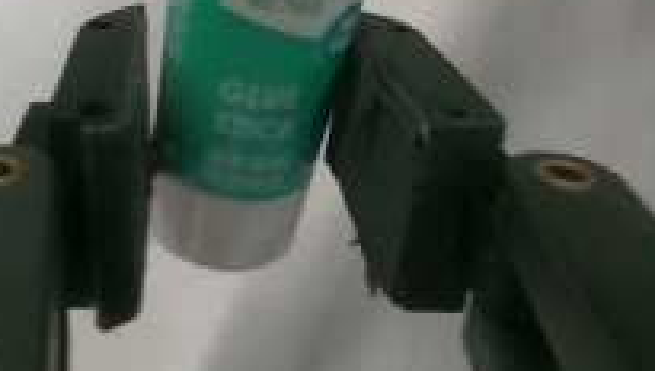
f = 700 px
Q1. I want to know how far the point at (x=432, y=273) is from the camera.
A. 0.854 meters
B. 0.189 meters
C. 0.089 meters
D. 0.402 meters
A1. C. 0.089 meters

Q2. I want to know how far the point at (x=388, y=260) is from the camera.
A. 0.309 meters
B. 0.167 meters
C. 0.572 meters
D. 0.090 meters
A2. D. 0.090 meters

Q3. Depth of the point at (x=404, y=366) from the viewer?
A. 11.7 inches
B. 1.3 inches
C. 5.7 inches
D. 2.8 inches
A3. C. 5.7 inches

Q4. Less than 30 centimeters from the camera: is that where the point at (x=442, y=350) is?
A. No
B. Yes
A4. B. Yes

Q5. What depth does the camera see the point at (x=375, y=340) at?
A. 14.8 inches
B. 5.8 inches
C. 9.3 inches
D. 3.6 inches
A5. B. 5.8 inches

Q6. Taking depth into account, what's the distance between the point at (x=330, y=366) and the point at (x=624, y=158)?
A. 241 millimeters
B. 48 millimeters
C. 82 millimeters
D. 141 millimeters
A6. C. 82 millimeters

